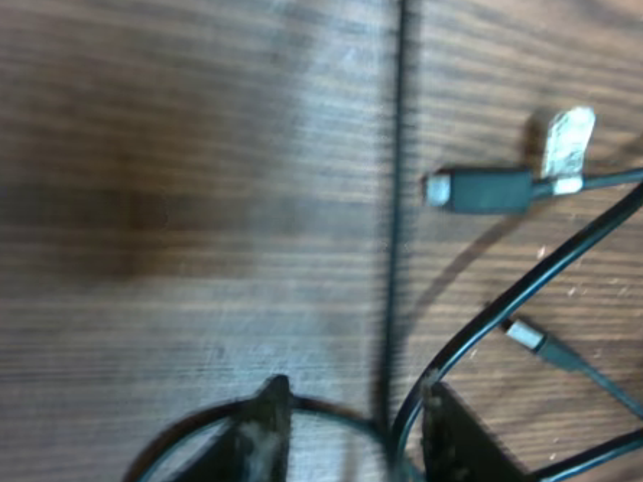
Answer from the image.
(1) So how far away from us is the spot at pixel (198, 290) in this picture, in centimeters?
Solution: It's roughly 12.4 centimeters from the lens.
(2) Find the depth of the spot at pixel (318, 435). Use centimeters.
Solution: Depth: 14.2 centimeters.
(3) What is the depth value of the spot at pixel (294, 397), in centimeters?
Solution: Maybe 13.8 centimeters.
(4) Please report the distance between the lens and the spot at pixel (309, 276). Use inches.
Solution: Roughly 5.1 inches from the viewpoint.
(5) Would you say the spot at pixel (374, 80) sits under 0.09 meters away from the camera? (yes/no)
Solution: No
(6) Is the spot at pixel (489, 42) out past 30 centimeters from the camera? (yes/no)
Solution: No
